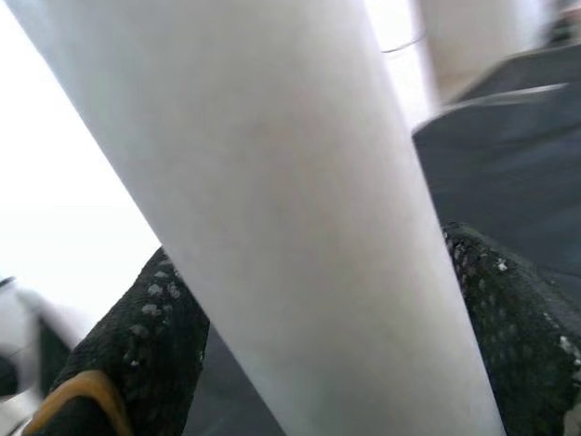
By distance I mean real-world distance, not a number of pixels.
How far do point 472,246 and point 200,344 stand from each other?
0.06 metres

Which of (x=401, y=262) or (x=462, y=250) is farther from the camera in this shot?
(x=462, y=250)

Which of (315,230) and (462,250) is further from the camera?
(462,250)

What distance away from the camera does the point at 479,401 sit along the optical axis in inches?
2.41

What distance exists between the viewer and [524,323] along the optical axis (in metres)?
0.06

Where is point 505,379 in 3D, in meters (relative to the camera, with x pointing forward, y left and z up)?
(0.064, -0.037, -0.028)

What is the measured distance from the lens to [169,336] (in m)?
0.06

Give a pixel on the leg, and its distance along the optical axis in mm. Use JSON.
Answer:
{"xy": [274, 178], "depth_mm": 51}

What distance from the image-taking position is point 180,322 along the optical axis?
0.219 ft

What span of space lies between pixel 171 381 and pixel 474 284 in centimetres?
5.9

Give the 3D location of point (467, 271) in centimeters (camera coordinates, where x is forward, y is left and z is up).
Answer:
(7.4, -3.5, -1.1)

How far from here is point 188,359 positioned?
69 mm

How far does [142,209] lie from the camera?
5.9cm

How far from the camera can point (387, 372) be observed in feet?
0.18

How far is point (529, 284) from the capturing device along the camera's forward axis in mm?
63

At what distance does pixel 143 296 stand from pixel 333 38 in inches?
2.01

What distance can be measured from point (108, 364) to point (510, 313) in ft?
0.22
